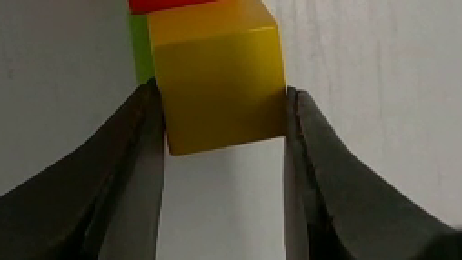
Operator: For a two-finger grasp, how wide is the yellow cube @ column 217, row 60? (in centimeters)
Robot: About 2.5 centimeters
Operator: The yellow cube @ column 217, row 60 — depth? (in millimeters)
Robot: About 140 millimeters
